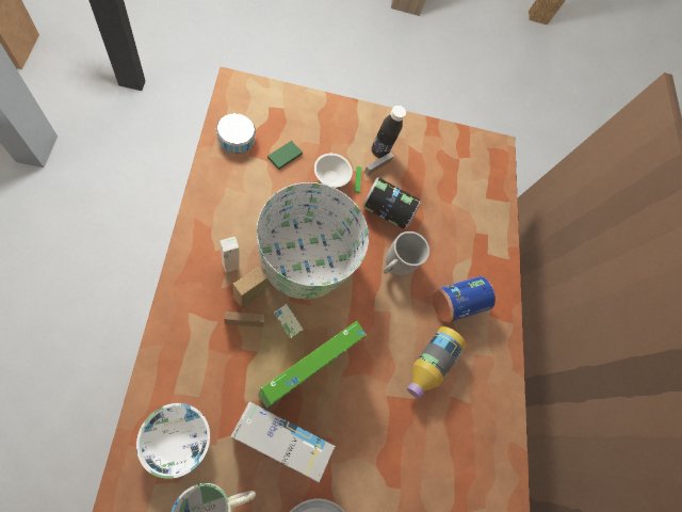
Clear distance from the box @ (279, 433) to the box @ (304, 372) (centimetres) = 1.0
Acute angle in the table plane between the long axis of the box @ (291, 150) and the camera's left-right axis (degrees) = 43
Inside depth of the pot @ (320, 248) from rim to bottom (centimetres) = 13.0
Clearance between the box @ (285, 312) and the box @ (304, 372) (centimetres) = 5.1
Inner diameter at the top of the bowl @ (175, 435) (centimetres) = 10.6
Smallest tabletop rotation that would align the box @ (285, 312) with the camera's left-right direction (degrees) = 55
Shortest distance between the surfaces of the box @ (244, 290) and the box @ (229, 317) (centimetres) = 1.9
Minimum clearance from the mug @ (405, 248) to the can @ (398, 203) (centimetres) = 2.9
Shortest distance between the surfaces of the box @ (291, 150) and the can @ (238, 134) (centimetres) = 4.1
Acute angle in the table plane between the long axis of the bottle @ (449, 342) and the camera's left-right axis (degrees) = 51
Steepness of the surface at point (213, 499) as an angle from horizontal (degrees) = 0
